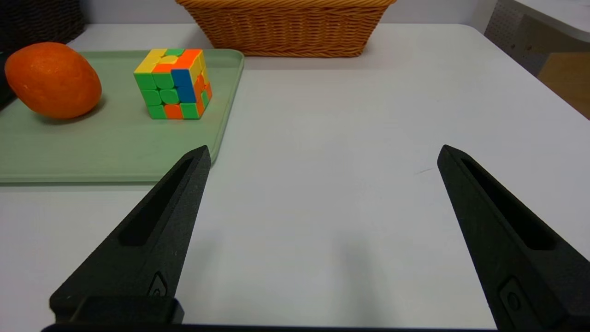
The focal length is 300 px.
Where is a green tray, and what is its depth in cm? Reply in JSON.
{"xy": [111, 145], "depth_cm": 29.4}
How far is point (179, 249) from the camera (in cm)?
8.8
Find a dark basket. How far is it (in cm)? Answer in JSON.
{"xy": [38, 21], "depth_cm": 43.4}
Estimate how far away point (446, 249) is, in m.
0.211
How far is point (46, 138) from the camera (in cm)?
30.3
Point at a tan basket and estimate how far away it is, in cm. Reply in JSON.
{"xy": [271, 28], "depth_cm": 41.0}
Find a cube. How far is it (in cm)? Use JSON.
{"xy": [171, 75], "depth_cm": 28.9}
